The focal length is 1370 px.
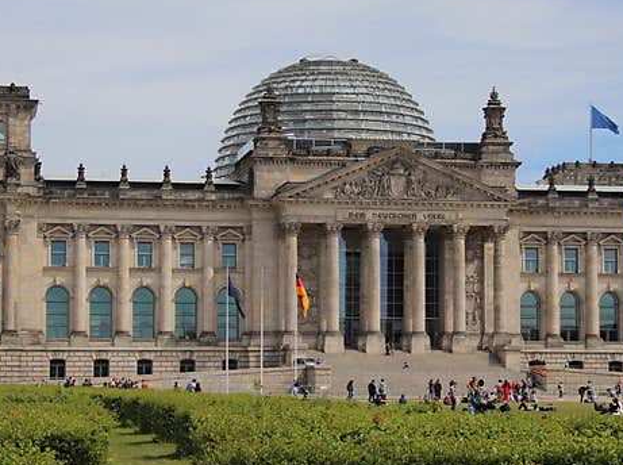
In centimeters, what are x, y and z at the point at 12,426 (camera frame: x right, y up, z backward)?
(-597, -388, -2731)

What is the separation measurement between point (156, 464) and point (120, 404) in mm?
21482

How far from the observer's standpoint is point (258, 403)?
44021 mm

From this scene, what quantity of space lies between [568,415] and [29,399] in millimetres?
21317

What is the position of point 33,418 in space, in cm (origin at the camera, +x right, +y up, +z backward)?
(-603, -403, -2959)

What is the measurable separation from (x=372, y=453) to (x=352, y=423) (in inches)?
211

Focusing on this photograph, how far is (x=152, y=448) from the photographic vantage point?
48.8 m

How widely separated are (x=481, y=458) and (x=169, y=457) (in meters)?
23.2

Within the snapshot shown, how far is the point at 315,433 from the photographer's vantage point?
2414cm

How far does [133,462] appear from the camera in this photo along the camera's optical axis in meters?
42.3

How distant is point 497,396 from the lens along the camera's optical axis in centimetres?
7852

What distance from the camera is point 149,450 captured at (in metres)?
47.4

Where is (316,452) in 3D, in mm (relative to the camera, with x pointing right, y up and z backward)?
(87, -3543, -21963)

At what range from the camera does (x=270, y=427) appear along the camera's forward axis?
25.8 meters

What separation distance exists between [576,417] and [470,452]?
9.56 metres

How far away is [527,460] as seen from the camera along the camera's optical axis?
2186 cm

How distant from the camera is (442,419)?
94.8 ft
